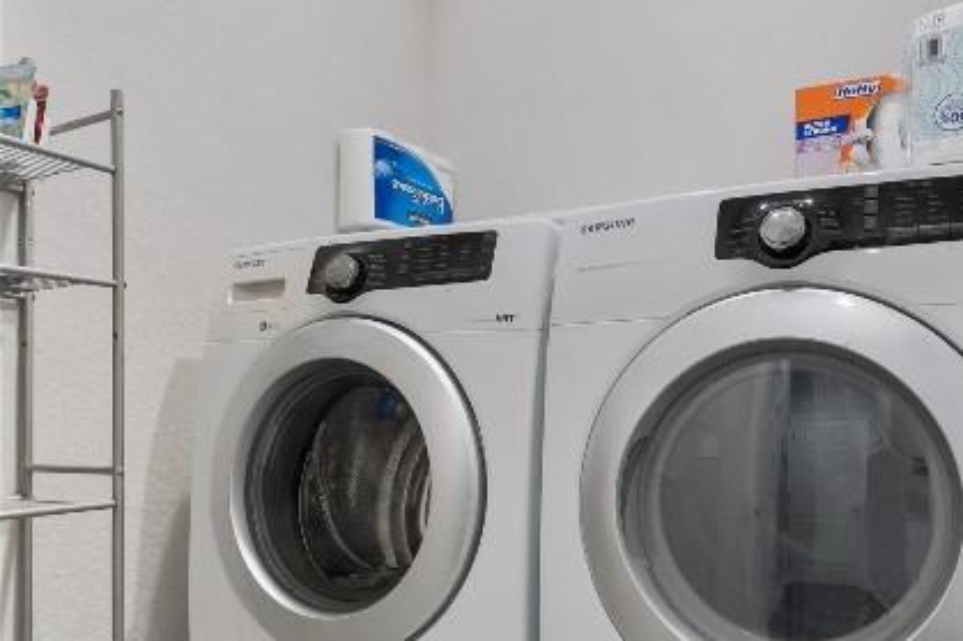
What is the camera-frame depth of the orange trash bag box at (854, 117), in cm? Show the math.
Edges: (793, 127), (900, 128)
Real size parallel to the image plane ≈ 18.6 cm
Size in pixels = √((900 − 793)² + (128 − 127)²) = 107 px
Focal length ≈ 850 px
Depth = focal length × real size ÷ size in pixels = 850 × 18.6 ÷ 107 = 147.8 cm
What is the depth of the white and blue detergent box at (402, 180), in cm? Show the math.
Edges: (336, 180), (453, 180)
Real size parallel to the image plane ≈ 22.1 cm
Size in pixels = 453 − 336 = 117 px
Depth = focal length × real size ÷ size in pixels = 850 × 22.1 ÷ 117 = 160.6 cm
